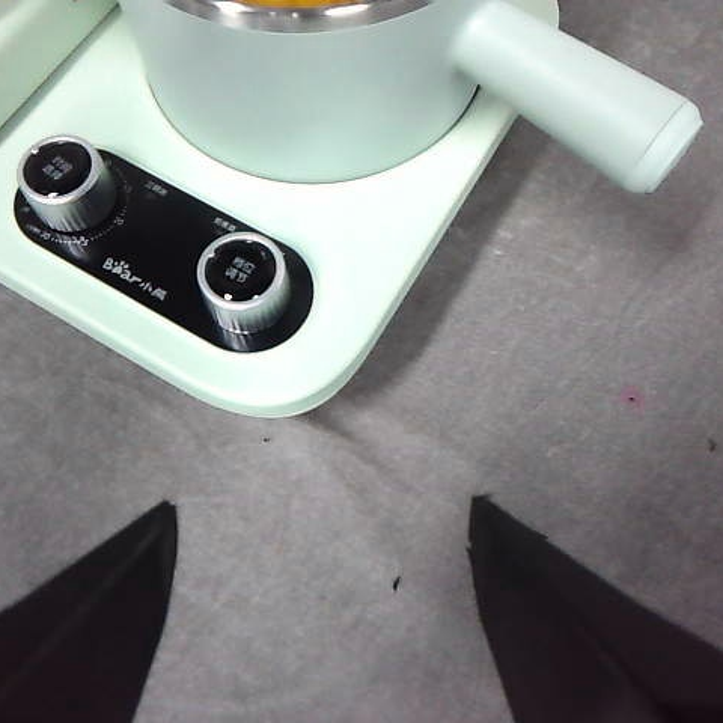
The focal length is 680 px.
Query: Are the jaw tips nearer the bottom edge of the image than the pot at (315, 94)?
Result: Yep.
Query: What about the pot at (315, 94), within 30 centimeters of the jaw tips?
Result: Yep.
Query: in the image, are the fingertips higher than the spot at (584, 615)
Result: Yep.
